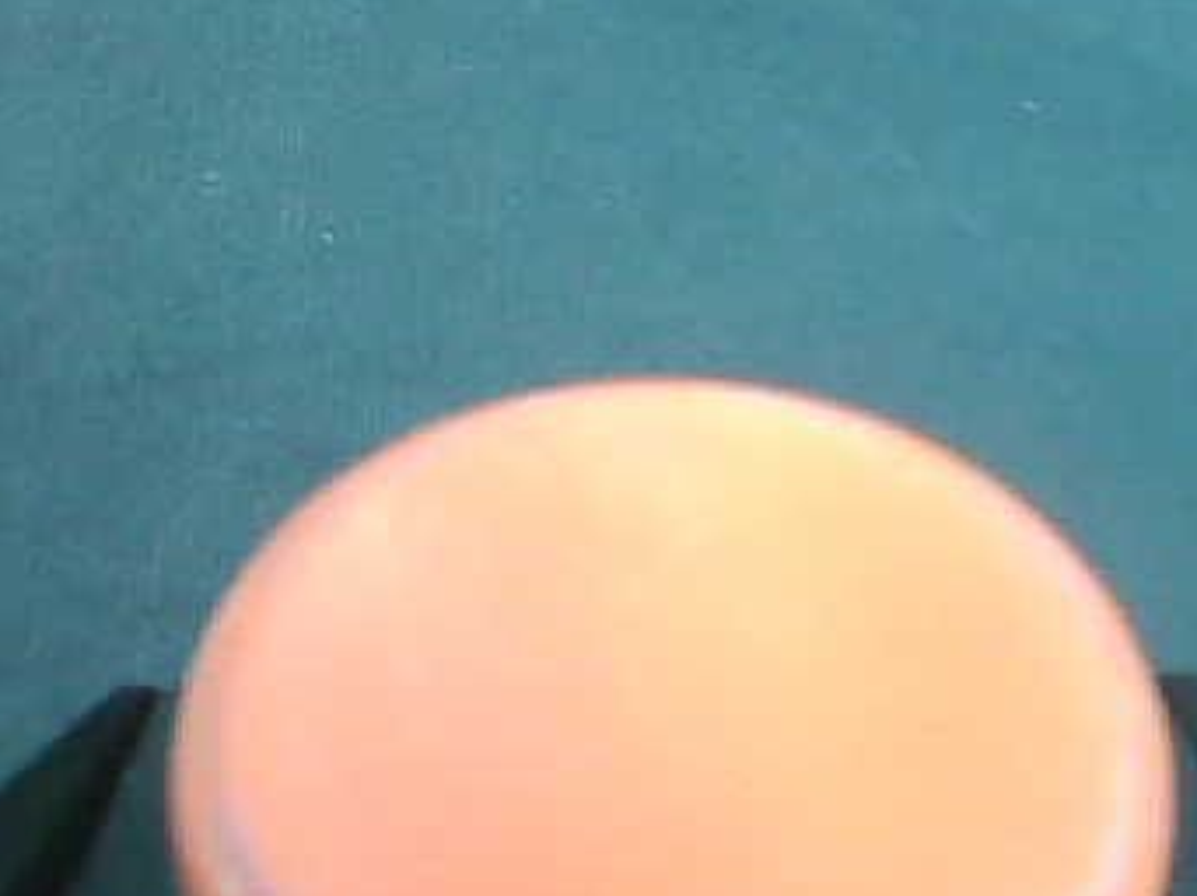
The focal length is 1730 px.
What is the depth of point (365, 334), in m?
0.439
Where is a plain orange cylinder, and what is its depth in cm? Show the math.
Location: (673, 771)
Opposite edges: (173, 798), (1170, 798)
Size in the image = 1170 - 173 = 997 px
Actual size ≈ 4.4 cm
Depth = focal length * actual size / size in the image = 1730 * 4.4 / 997 = 7.6 cm
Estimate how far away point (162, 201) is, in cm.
46.1
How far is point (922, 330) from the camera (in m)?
0.451
